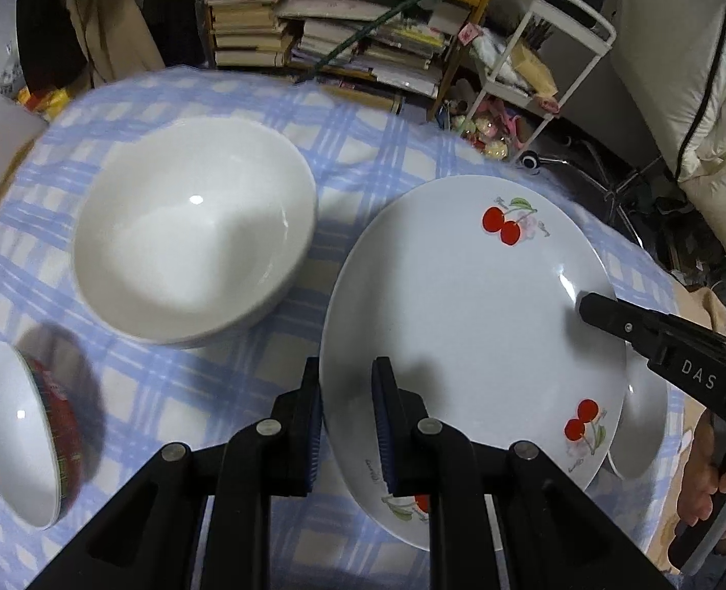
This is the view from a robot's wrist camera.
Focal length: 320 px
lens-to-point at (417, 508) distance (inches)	4.1
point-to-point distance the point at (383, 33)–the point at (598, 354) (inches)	32.2
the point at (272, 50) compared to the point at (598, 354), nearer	point at (598, 354)
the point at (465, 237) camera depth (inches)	6.2
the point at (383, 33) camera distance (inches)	23.2
